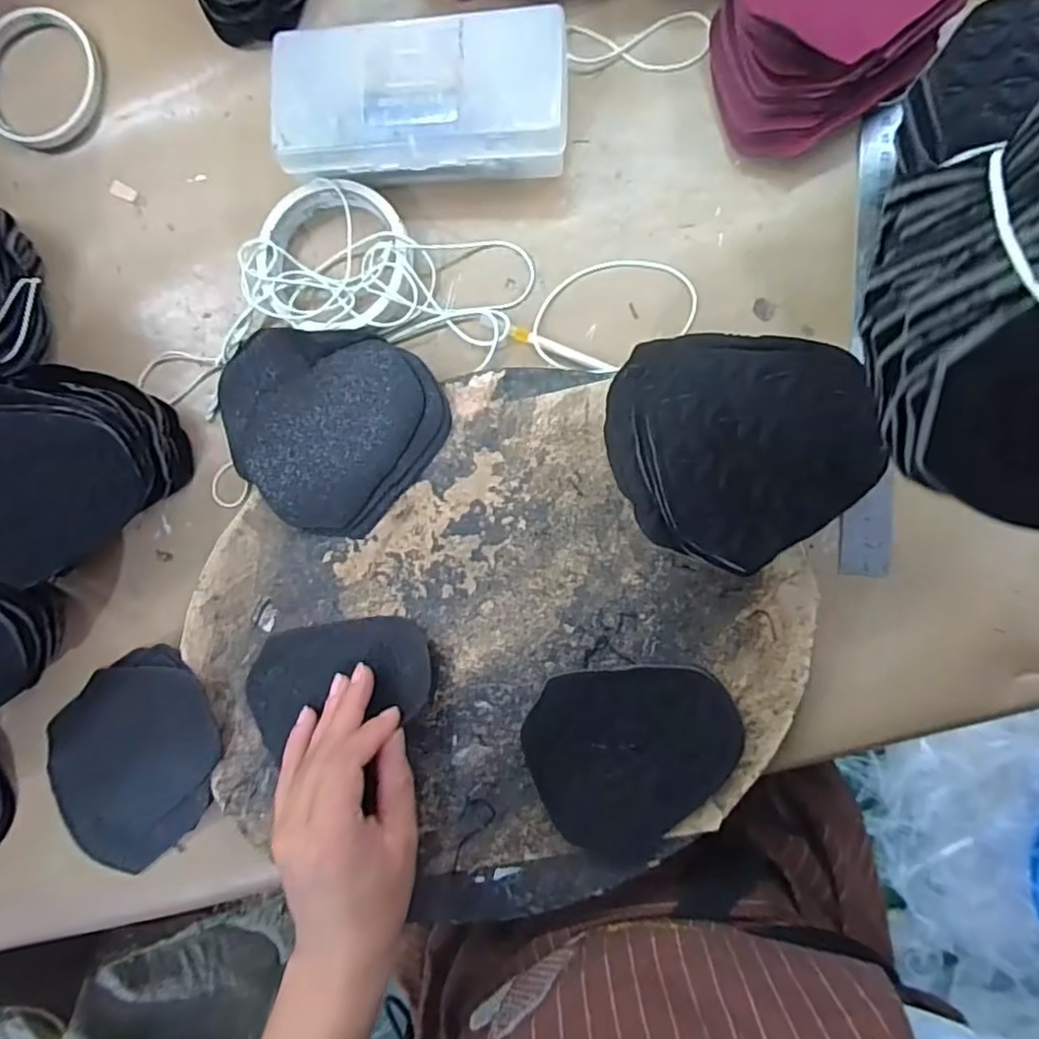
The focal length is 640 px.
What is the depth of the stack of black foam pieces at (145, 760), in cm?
37.8
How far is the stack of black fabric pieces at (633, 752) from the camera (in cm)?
33.5
